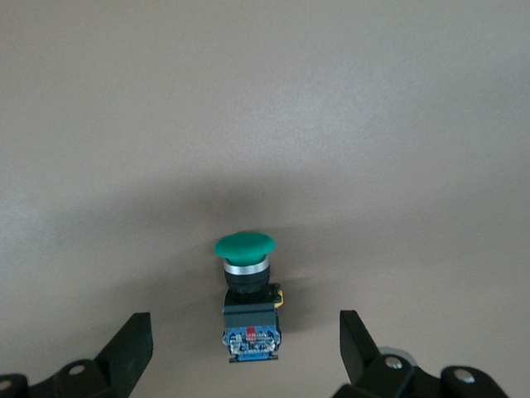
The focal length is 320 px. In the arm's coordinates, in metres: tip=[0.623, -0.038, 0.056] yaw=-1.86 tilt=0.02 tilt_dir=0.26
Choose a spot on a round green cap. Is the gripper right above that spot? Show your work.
Round green cap: at (243, 249)
Spot straight below the gripper: (250, 287)
Offset right in the image ≈ -0.003 m
Offset up in the image ≈ 0.025 m
Image right, in the arm's axes = (cos(yaw), sin(yaw)) = (cos(-1.86), sin(-1.86)) = (-0.285, -0.958)
Image up, in the arm's axes = (-sin(yaw), cos(yaw)) = (0.958, -0.285)
Move = offset right × image right + offset up × image up = -0.003 × (-0.285, -0.958) + 0.025 × (0.958, -0.285) = (0.025, -0.004) m
New position = tip + move = (0.623, -0.038) + (0.025, -0.004) = (0.648, -0.042) m
Distance to move = √(0.025² + (-0.004)²) = 0.025 m
Lined up (within 0.02 m)? 0.025 ≥ 0.02, so no
